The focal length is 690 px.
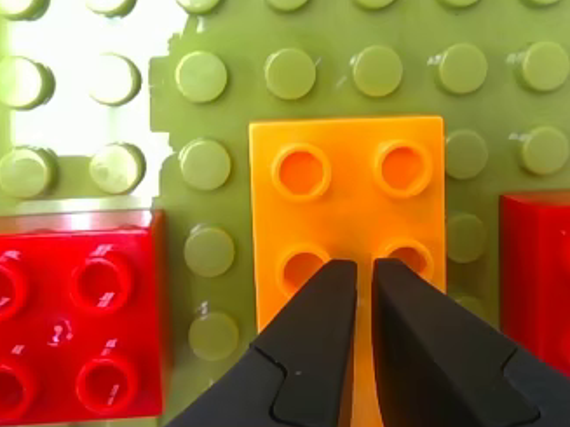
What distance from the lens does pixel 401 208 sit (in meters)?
0.114

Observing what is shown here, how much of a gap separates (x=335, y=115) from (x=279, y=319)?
0.187 ft

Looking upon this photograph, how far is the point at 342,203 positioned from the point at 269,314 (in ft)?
0.073

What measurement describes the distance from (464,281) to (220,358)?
0.163ft

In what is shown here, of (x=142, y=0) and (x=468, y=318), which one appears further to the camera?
(x=142, y=0)

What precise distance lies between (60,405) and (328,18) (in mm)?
82

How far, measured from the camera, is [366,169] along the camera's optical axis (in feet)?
0.367

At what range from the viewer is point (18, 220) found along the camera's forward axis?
125 millimetres

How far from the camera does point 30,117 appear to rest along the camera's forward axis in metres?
0.127

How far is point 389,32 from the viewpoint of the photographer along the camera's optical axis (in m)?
0.127

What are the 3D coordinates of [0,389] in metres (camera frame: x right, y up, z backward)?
(-0.047, -0.029, -0.116)

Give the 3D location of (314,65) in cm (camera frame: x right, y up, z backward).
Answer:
(0.6, 2.8, -12.7)

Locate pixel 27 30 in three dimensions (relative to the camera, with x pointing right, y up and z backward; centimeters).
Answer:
(-4.7, 3.3, -12.5)

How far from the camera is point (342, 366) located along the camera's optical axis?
71mm

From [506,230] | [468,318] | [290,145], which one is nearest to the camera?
[468,318]

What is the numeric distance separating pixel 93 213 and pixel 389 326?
2.56 inches

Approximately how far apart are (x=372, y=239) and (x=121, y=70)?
55 mm

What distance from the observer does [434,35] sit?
0.127 metres

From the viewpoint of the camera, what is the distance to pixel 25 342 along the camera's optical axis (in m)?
0.115

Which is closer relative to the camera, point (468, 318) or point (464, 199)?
point (468, 318)

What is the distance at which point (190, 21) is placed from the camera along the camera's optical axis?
0.125 meters

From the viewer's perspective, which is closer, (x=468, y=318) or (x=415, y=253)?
(x=468, y=318)

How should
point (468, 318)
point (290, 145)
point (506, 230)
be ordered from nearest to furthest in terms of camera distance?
point (468, 318)
point (290, 145)
point (506, 230)
